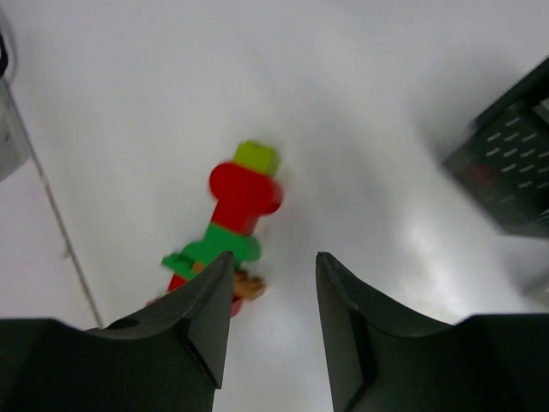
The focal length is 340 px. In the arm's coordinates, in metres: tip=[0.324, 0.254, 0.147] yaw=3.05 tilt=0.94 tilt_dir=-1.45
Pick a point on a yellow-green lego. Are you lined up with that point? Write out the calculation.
Yellow-green lego: pixel (254, 156)
Going straight down, the gripper lands at: (325, 243)
Error right in the image ≈ -0.056 m
Error up in the image ≈ 0.076 m
Image right, in the arm's axes = (cos(yaw), sin(yaw)) = (cos(3.05), sin(3.05)) = (-0.996, 0.091)
Image up, in the arm's axes = (-sin(yaw), cos(yaw)) = (-0.091, -0.996)
Move = error right × image right + error up × image up = -0.056 × (-0.996, 0.091) + 0.076 × (-0.091, -0.996) = (0.049, -0.081) m
Target = tip + move = (0.324, 0.254) + (0.049, -0.081) = (0.373, 0.173) m
Distance to move = √(0.049² + (-0.081)²) = 0.095 m
Lined up (within 0.02 m)? 0.095 ≥ 0.02, so no
